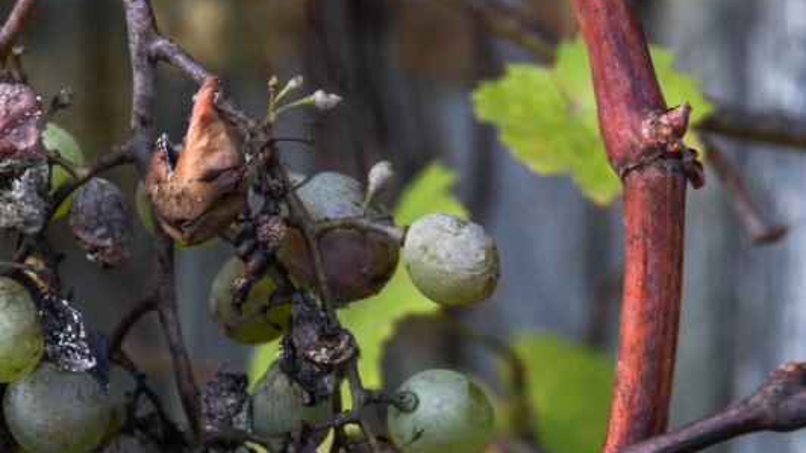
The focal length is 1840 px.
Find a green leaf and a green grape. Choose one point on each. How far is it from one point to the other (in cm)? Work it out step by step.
Green leaf: pixel (567, 115), depth ≈ 30.7 cm
Green grape: pixel (341, 244), depth ≈ 22.2 cm
Offset across the image ≈ 5.2 cm
Depth offset = 30.7 - 22.2 = 8.5 cm
Distance = √(offset across the image² + depth offset²) = √(5.2² + 8.5²) = 10.0 cm
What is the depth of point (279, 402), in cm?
22.3
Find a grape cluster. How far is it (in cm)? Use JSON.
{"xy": [118, 423], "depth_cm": 23.5}
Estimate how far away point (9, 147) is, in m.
0.209
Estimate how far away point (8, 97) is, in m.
0.209
